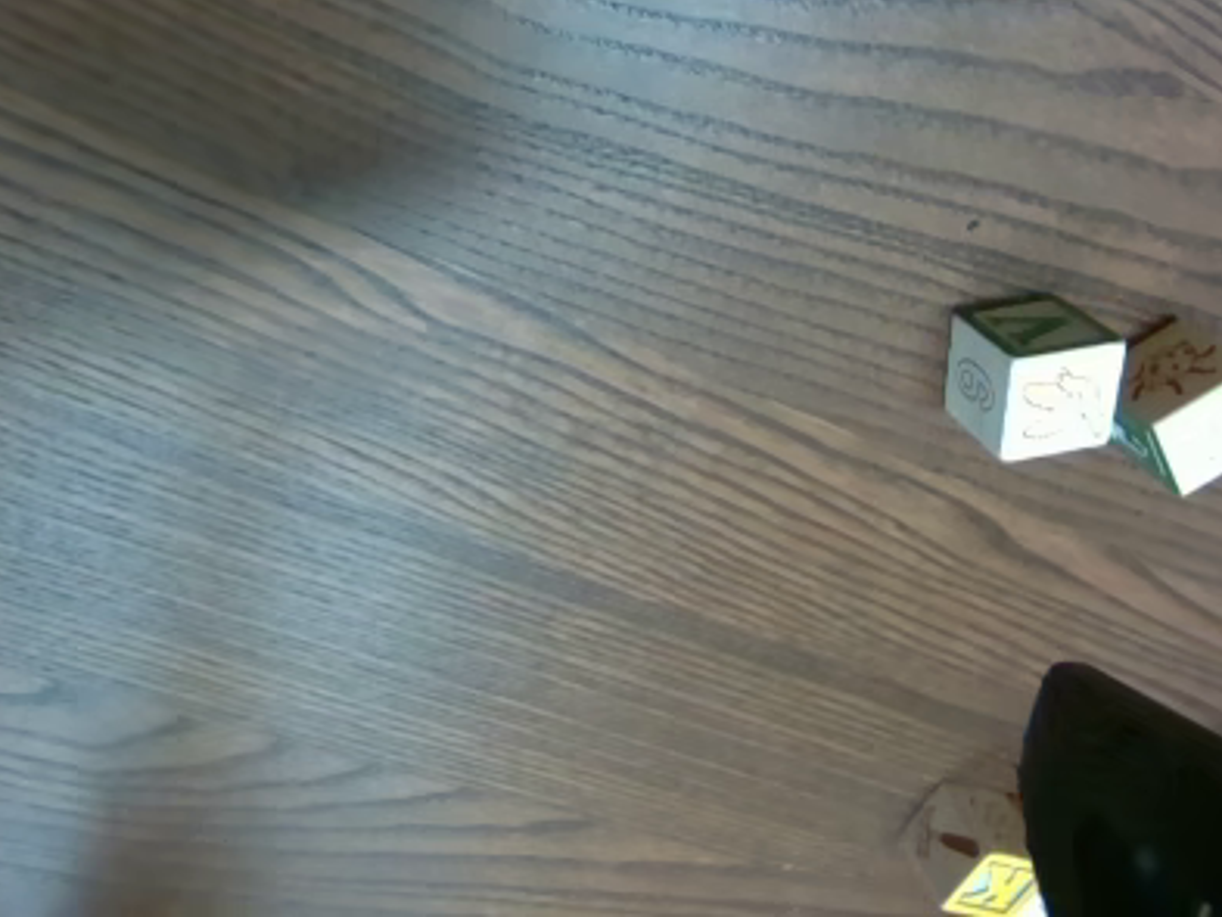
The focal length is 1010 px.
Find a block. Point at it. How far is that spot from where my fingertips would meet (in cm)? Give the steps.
Where the fingertips would meet: pixel (470, 717), depth: about 9.5 cm
Block: pixel (1040, 359), depth: about 24.5 cm
Ahead = object depth - fingertip depth = 24.5 - 9.5 = 15.0 cm
Right of the fingertips: about 13.7 cm
Down from the fingertips: about -3.4 cm
Distance = sqrt(ahead^2 + right^2 + down^2) = sqrt(15.0^2 + 13.7^2 + (-3.4)^2) = 20.6 cm
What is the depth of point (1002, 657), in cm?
33.3
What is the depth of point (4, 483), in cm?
26.1
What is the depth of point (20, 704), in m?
0.29
